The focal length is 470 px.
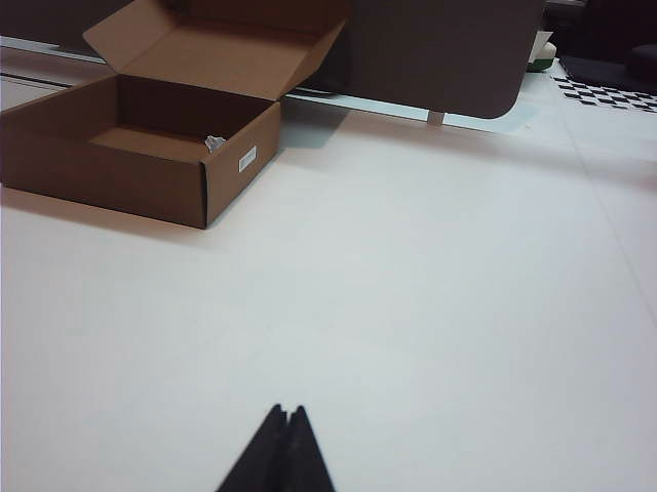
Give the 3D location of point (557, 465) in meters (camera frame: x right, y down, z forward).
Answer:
(0.118, 0.117, 0.248)

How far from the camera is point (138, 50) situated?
0.591 meters

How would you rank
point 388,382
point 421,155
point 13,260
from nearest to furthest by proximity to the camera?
point 388,382
point 13,260
point 421,155

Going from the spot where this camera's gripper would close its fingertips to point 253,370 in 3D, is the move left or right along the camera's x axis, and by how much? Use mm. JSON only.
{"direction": "left", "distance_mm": 40}

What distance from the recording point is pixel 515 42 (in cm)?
61.5

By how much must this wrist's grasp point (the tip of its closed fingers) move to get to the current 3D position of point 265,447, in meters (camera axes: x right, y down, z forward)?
(-0.003, -0.001, -0.013)

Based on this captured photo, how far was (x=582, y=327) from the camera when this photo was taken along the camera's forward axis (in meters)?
0.343

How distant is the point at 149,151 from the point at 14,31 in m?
0.527

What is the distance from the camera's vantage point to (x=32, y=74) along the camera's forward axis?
2.306 ft

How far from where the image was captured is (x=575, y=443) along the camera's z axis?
10.25 inches

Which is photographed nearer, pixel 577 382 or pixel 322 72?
pixel 577 382

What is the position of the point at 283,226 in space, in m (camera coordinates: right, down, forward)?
(-0.045, -0.017, 0.418)

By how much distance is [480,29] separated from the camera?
24.22 inches

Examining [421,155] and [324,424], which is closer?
[324,424]

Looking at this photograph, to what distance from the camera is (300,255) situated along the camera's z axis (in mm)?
382

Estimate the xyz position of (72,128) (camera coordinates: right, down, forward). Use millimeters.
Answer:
(-277, -123, 496)

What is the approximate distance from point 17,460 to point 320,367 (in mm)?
159

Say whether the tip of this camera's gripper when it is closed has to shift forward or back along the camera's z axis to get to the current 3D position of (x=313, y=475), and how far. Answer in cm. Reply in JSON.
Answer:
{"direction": "back", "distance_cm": 1.8}

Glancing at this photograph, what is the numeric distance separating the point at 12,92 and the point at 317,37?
0.417 m

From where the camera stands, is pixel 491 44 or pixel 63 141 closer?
pixel 63 141

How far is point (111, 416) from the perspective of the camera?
0.803 ft

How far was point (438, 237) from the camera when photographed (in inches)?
16.90

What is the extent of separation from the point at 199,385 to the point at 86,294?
11.5 centimetres

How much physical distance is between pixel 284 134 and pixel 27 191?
0.294m

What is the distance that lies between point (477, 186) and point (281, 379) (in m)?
0.352

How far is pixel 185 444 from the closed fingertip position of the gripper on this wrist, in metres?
0.168

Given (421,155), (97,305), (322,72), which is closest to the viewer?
(97,305)
